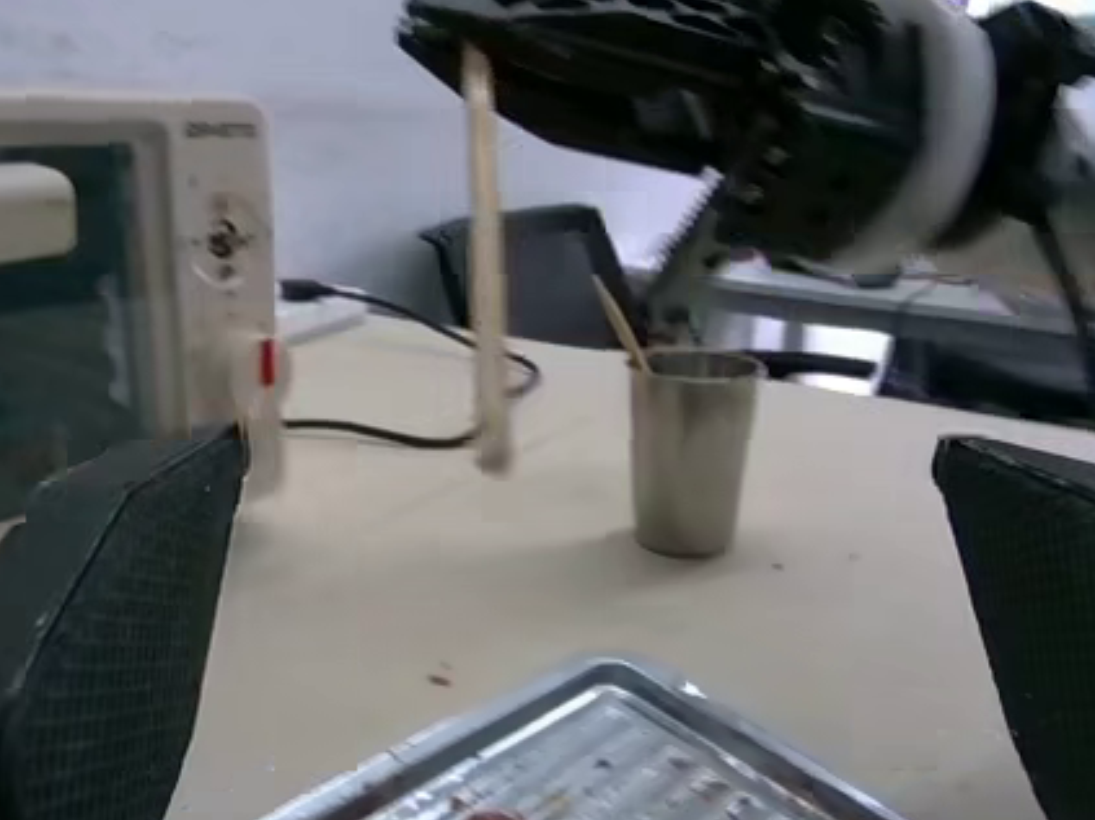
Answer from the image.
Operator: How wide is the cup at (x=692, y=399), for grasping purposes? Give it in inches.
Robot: My estimate is 2.0 in.
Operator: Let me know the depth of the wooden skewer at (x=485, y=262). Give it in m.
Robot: Looks like 0.189 m.
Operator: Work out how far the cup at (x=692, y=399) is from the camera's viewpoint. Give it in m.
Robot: The depth is 0.444 m.
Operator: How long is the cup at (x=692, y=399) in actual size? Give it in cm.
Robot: Best guess, 10.3 cm.
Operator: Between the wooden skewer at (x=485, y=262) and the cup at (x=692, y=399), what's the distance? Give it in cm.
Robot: Around 27.1 cm, point to point.
